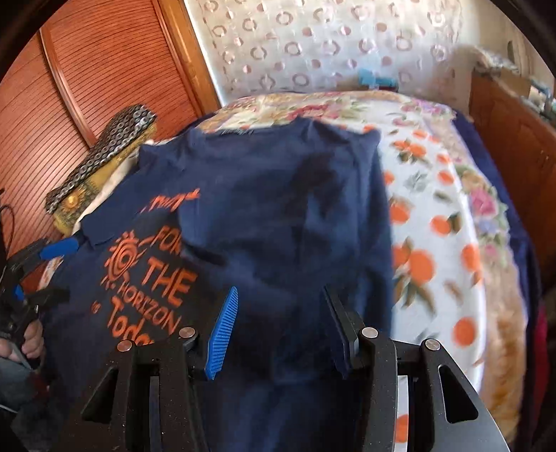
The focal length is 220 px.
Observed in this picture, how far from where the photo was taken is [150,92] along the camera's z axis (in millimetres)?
817

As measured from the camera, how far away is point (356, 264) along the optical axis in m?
0.132

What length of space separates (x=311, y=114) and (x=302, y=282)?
3.102 ft

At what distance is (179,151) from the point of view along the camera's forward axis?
298 millimetres

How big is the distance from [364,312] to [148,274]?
17.1cm

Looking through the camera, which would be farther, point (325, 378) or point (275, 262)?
point (275, 262)

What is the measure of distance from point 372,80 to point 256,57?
3.329ft

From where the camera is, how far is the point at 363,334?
7.2cm

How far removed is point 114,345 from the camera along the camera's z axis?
0.124 metres

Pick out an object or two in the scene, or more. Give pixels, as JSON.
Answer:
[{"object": "wardrobe", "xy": [88, 75]}]

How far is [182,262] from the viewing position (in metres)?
0.166

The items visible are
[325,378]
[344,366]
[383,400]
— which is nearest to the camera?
[383,400]

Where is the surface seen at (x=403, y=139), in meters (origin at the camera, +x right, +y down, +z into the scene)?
(0.147, -0.103, 0.215)

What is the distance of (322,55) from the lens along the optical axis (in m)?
1.374

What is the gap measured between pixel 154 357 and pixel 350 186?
6.98 inches

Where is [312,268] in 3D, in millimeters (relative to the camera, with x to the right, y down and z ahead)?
(22, 27, 136)

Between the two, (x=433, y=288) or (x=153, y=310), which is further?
(x=153, y=310)

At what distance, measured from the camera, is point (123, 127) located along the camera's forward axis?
0.997ft
